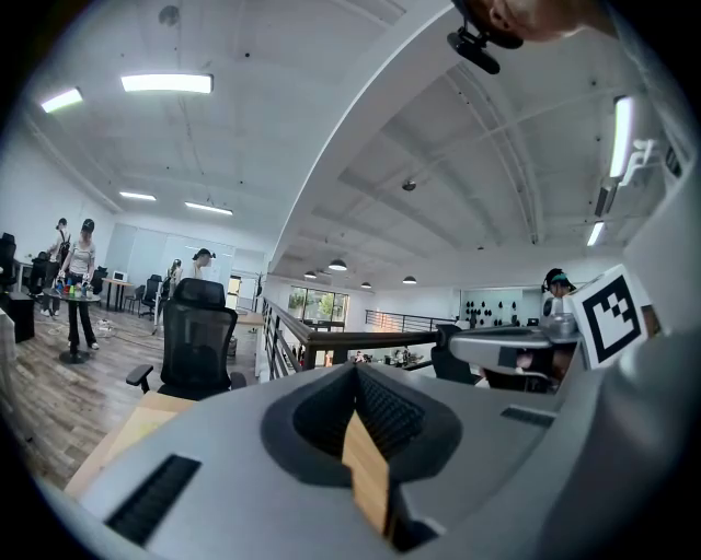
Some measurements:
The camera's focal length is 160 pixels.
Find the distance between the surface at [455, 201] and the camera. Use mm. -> 3159 millimetres.
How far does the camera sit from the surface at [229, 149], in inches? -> 87.3 inches.
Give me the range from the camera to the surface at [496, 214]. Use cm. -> 313.9 centimetres.
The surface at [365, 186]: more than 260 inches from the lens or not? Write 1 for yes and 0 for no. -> 0
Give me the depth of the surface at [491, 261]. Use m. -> 4.555 metres.
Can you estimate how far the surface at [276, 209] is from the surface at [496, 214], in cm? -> 593.5 centimetres.
